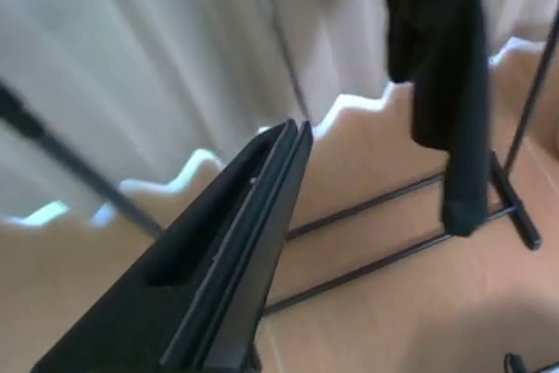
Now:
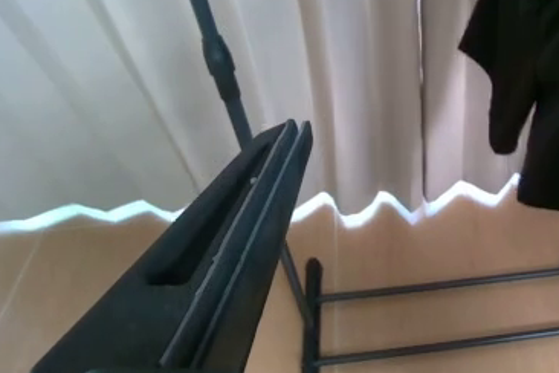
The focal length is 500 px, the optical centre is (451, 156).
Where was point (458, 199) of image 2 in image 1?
[344, 113]
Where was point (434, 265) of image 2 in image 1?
[336, 191]
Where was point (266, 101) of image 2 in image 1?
[89, 72]
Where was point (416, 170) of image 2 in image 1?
[292, 101]
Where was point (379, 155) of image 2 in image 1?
[246, 94]
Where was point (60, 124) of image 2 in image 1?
out of view
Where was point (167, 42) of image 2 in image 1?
out of view
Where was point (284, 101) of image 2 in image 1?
[112, 67]
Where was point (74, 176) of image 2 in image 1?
out of view
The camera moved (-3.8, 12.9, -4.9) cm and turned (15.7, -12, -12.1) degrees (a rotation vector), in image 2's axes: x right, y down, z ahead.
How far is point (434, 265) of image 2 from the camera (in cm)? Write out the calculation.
In image 1: (336, 191)
Lens distortion: small
With the camera's turn undone = (336, 191) rotated by (-15.7, 12, 12.1) degrees = (420, 316)
Shift in y = 316 - 265 = 51 px
Pixels from centre = 316 - 156 = 160 px
Depth = (focal length * move down - pixels from centre * move ahead) / shift = (500 * 12.9 - 160 * (-4.9)) / 51 = (6450 - (-784)) / 51 = 7234 / 51 = 141.8 cm
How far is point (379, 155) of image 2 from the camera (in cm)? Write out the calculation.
In image 1: (246, 94)
Lens distortion: small
With the camera's turn undone = (246, 94) rotated by (-15.7, 12, 12.1) degrees = (363, 202)
Shift in y = 202 - 155 = 47 px
Pixels from centre = 202 - 156 = 46 px
Depth = (focal length * move down - pixels from centre * move ahead) / shift = (500 * 12.9 - 46 * (-4.9)) / 47 = (6450 - (-225.4)) / 47 = 6675.4 / 47 = 142.0 cm
